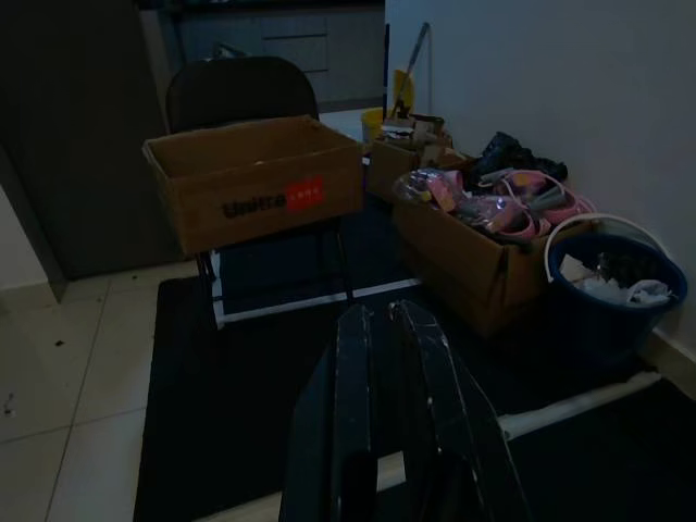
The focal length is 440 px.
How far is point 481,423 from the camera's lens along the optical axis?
71 mm

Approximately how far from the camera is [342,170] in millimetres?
989

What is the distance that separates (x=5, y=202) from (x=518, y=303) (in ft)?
4.709

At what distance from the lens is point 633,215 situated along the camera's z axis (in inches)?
44.17

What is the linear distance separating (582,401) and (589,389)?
1.89 inches

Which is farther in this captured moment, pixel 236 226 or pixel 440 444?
pixel 236 226

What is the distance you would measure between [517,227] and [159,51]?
1.106 meters

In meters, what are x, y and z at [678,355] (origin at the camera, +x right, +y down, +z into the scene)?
(0.764, 0.224, 1.036)

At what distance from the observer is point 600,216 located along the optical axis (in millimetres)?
1076

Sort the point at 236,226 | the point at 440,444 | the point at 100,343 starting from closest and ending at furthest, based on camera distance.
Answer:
the point at 440,444 < the point at 236,226 < the point at 100,343

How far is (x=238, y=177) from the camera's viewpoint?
0.881 meters

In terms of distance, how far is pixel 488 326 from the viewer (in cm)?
116.4

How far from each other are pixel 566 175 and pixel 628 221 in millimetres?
269

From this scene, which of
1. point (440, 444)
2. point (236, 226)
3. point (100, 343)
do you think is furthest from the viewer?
point (100, 343)

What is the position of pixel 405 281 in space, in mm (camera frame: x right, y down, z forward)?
(172, 70, 1465)

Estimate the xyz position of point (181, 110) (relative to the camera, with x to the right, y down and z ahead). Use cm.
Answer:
(-44.1, -38.4, 113.3)

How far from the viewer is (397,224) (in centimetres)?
137.8

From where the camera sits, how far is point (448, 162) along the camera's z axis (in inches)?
63.36

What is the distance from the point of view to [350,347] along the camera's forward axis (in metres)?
0.081

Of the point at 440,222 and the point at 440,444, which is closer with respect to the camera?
the point at 440,444

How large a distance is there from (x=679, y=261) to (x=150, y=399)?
130.5cm

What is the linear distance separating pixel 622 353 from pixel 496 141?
728 mm

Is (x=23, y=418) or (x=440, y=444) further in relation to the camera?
(x=23, y=418)
